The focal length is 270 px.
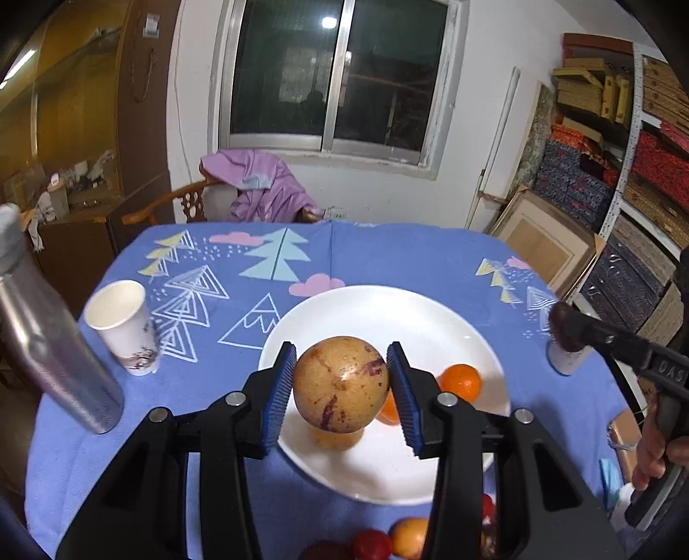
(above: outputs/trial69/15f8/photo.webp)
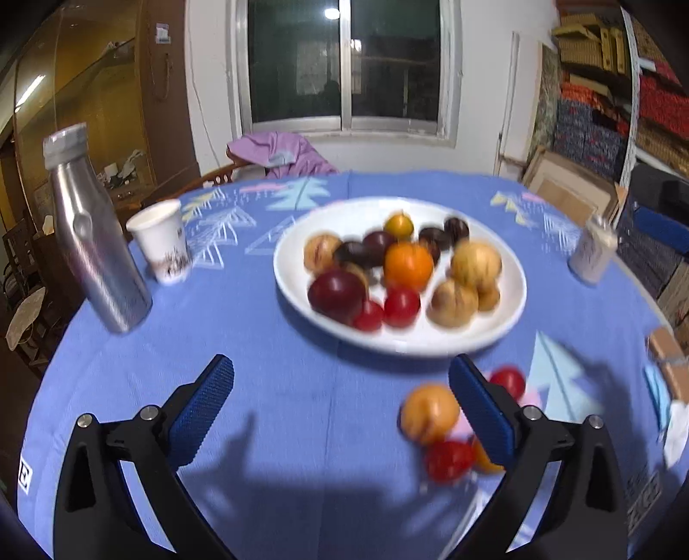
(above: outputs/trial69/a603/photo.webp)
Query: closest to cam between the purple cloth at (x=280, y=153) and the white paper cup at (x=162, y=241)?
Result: The white paper cup.
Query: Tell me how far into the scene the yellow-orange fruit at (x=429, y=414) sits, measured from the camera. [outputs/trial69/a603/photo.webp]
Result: Approximately 13.9 cm.
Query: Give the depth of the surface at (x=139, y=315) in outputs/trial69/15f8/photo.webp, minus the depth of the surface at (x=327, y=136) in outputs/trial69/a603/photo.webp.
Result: -101.4 cm.
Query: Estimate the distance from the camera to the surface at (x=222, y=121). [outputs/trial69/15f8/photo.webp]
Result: Approximately 107.1 cm.
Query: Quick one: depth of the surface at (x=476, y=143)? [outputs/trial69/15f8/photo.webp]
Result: Approximately 116.2 cm.
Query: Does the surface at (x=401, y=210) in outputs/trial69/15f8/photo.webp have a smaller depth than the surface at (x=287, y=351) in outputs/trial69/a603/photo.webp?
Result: No.
